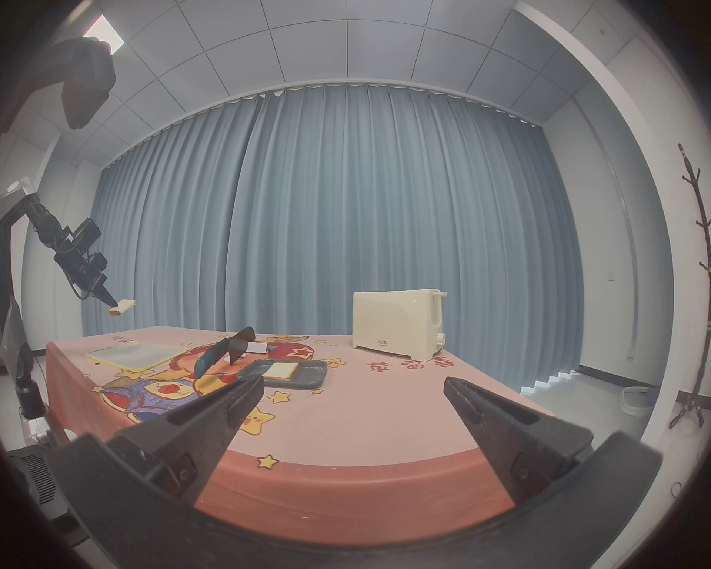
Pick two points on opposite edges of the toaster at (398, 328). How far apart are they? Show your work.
True size ≈ 15.0 cm
Opposite edges: (398, 354), (399, 291)
Apparent size = √((399 - 398)² + (354 - 291)²) = 63 px
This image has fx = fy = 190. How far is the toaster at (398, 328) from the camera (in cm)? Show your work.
Depth = focal length × true size / apparent size = 190 × 15.0 / 63 = 45.2 cm
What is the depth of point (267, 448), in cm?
14.9
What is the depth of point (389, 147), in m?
1.286
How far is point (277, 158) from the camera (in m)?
1.269
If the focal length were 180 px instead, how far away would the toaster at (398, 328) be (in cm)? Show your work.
Depth = focal length × true size / apparent size = 180 × 15.0 / 63 = 42.9 cm
